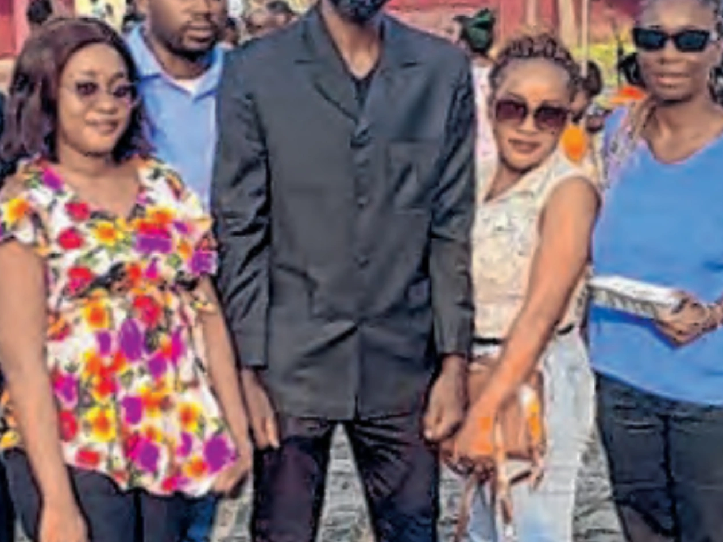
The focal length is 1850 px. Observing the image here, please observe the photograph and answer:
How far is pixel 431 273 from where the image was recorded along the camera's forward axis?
431 centimetres

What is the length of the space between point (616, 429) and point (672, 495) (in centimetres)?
20

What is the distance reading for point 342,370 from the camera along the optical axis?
424 centimetres

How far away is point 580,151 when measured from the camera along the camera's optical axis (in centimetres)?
447

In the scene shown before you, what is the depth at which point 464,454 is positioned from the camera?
4.35m

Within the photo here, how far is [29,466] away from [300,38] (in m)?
1.20

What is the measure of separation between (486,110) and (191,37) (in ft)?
2.63

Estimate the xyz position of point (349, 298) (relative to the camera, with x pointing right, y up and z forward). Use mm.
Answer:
(-28, -63, 4220)

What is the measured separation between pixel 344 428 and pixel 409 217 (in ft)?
1.82

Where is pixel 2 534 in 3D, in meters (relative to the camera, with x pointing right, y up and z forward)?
(-0.79, -0.58, 4.07)

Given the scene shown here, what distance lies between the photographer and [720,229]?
4160 mm

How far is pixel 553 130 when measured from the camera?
445 centimetres

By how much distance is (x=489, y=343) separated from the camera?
4.49 m

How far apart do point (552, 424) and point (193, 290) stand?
3.47ft

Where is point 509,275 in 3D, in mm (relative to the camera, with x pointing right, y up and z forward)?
(353, -12, 4462)

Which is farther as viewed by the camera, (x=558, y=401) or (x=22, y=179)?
(x=558, y=401)

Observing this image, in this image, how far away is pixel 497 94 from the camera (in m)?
4.50

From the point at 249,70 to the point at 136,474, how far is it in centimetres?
101

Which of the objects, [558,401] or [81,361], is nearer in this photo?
[81,361]

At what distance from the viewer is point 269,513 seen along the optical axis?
14.3 ft
